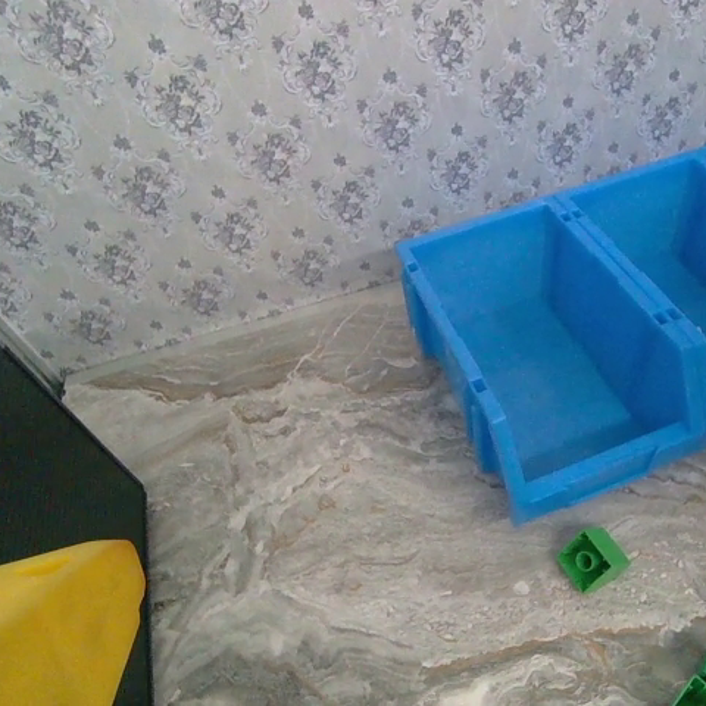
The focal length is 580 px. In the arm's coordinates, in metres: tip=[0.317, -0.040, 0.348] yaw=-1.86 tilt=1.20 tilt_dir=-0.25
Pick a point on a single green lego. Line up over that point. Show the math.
Single green lego: pixel (592, 559)
Spot straight below the gripper: below the picture
Gap right in the picture: about 0.081 m
Gap up in the picture: about 0.131 m
Picture right, in the arm's axes = (cos(yaw), sin(yaw)) = (cos(-1.86), sin(-1.86)) = (-0.285, -0.958)
Picture up, in the arm's axes = (-sin(yaw), cos(yaw)) = (0.958, -0.285)
Move = gap right * picture right + gap up * picture up = 0.081 * (-0.285, -0.958) + 0.131 * (0.958, -0.285) = (0.102, -0.115) m
Target = tip + move = (0.317, -0.040) + (0.102, -0.115) = (0.419, -0.155) m
Distance to move = sqrt(0.102^2 + (-0.115)^2) = 0.154 m
Already lined up (within 0.02 m)? 0.154 >= 0.02, so no
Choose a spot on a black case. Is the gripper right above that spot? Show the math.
Black case: pixel (30, 471)
Spot straight below the gripper: below the picture
Gap right in the picture: about -0.244 m
Gap up in the picture: about 0.135 m
Picture right, in the arm's axes = (cos(yaw), sin(yaw)) = (cos(-1.86), sin(-1.86)) = (-0.285, -0.958)
Picture up, in the arm's axes = (-sin(yaw), cos(yaw)) = (0.958, -0.285)
Move = gap right * picture right + gap up * picture up = -0.244 * (-0.285, -0.958) + 0.135 * (0.958, -0.285) = (0.199, 0.195) m
Target = tip + move = (0.317, -0.040) + (0.199, 0.195) = (0.516, 0.155) m
Distance to move = sqrt(0.199^2 + 0.195^2) = 0.279 m
Lined up (within 0.02 m)? 0.279 >= 0.02, so no
